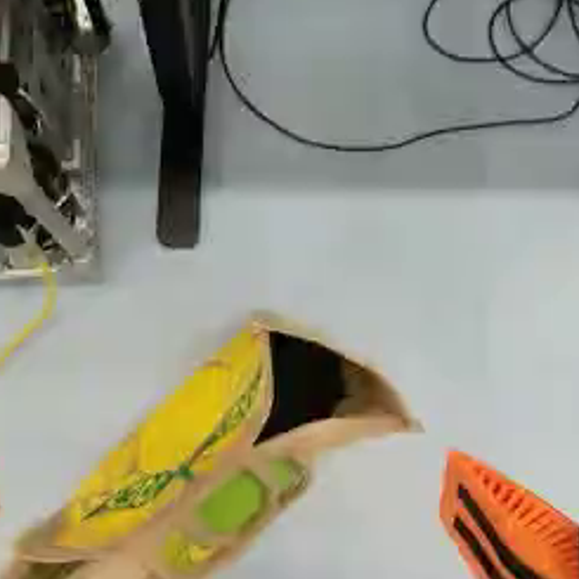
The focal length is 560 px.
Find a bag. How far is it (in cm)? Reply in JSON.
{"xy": [197, 483], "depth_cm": 60.2}
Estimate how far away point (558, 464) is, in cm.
84.4
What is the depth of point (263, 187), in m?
0.949
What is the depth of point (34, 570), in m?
0.581
